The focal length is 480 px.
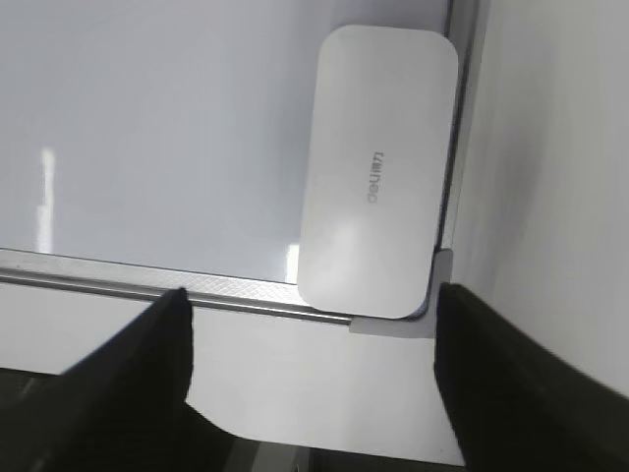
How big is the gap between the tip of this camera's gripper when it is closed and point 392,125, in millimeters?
126

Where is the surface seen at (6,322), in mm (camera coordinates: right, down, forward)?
(-176, 59, 275)

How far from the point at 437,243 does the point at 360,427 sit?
0.113 m

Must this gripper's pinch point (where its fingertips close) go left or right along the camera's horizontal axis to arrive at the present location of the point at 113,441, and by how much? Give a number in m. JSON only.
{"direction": "left", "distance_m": 0.030}

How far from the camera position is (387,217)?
0.223 metres

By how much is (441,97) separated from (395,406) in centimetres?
16.6

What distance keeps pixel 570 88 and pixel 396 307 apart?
0.138 meters

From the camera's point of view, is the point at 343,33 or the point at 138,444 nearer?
the point at 138,444

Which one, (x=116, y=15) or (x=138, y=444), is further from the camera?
(x=116, y=15)

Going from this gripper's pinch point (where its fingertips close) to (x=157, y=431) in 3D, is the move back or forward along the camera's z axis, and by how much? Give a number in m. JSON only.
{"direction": "back", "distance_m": 0.024}

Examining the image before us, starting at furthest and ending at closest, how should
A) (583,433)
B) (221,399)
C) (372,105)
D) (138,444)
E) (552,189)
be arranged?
(221,399) > (552,189) > (372,105) > (138,444) > (583,433)

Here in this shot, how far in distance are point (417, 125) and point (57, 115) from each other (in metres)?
0.184

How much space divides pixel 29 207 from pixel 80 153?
0.041m

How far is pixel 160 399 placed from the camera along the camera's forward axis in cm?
9.8

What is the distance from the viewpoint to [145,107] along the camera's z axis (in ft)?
0.817

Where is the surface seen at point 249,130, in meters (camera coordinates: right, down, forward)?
(-0.035, -0.045, 0.246)

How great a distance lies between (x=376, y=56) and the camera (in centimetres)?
22.2

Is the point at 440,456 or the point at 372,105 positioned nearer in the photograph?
the point at 372,105

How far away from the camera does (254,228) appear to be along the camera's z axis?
25.3cm

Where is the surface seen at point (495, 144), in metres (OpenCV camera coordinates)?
(0.091, -0.038, 0.246)

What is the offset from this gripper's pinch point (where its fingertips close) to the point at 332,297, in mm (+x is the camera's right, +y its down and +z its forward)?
(9, 12, 109)

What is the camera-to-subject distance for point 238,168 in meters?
0.249

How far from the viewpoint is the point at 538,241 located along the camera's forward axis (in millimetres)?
251

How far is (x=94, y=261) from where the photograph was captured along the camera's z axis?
0.261 m

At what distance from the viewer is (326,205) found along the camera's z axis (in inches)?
8.95

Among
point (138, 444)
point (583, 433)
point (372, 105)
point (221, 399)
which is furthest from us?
point (221, 399)

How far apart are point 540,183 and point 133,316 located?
229 mm
